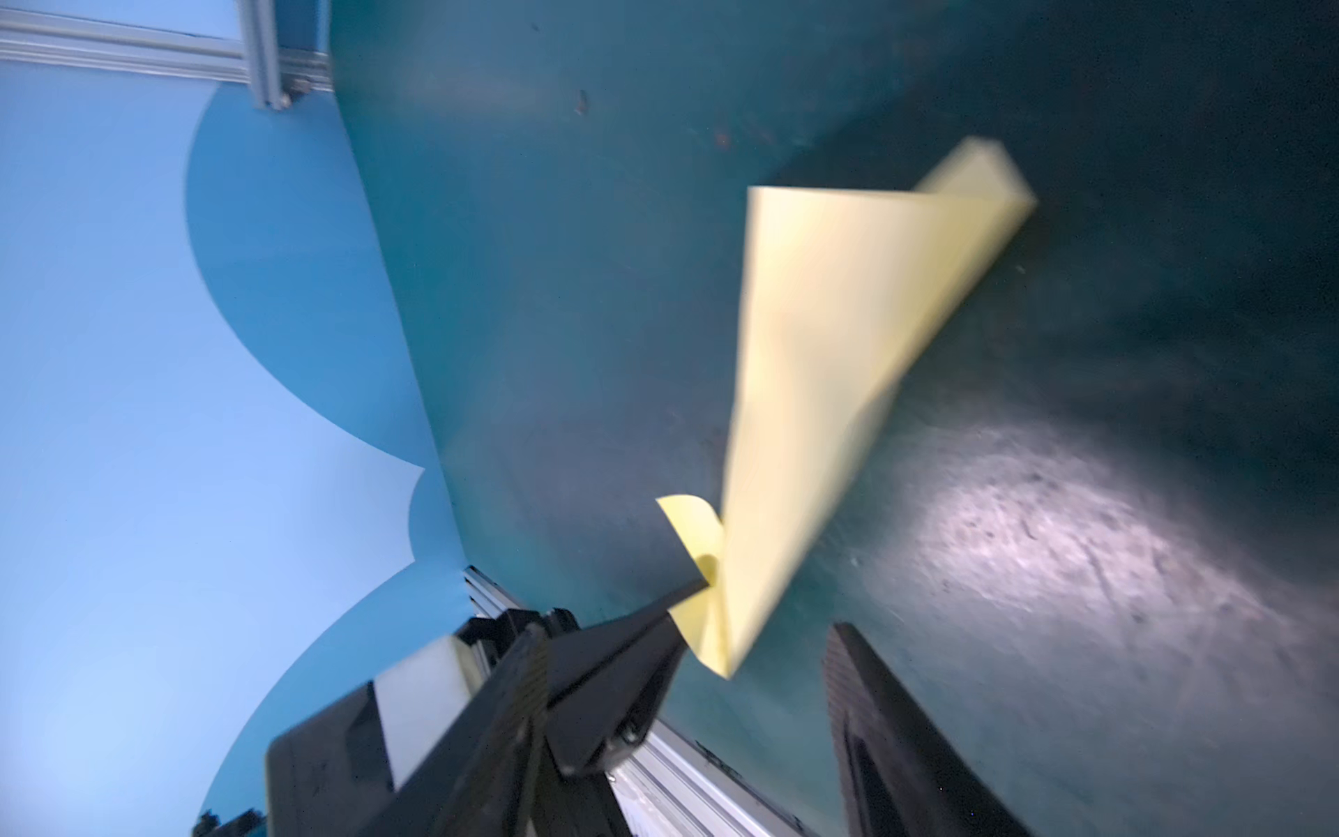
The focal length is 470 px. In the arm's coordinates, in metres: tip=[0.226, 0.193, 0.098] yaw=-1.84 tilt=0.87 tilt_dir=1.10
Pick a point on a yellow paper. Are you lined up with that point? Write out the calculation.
Yellow paper: at (862, 266)
Where the gripper would land, going straight down: (876, 497)
Gap right in the image ≈ -0.011 m
Gap up in the image ≈ 0.066 m
Image right, in the arm's axes = (cos(yaw), sin(yaw)) = (cos(-1.84), sin(-1.84)) = (-0.266, -0.964)
Image up, in the arm's axes = (-sin(yaw), cos(yaw)) = (0.964, -0.266)
Move = gap right × image right + gap up × image up = -0.011 × (-0.266, -0.964) + 0.066 × (0.964, -0.266) = (0.067, -0.007) m
New position = tip + move = (0.226, 0.193) + (0.067, -0.007) = (0.293, 0.186) m
Length of the move = √(0.067² + (-0.007)²) = 0.067 m
Lined up (within 0.02 m)? 0.067 ≥ 0.02, so no
